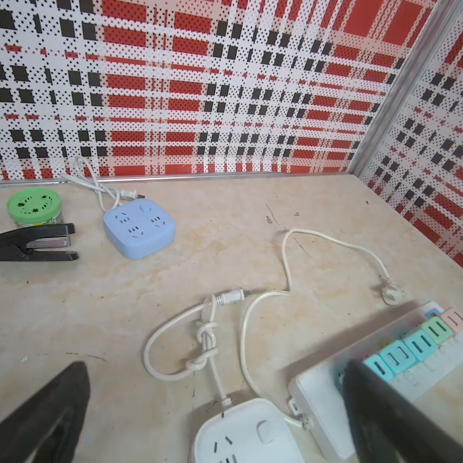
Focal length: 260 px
<question>What's the remaining forward stroke to the teal plug at pixel column 419, row 343?</question>
<answer>15.2 cm</answer>
<question>Which side would I find the teal plug at pixel column 419, row 343 on relative to my fingers, left or right?</question>
<answer>Right</answer>
<question>I need the offset from my fingertips to the long white power strip at pixel column 314, row 388 along my own left/right, up/down and forward/back axes.</question>
<answer>Right: 11.3 cm / down: 19.4 cm / forward: 12.4 cm</answer>
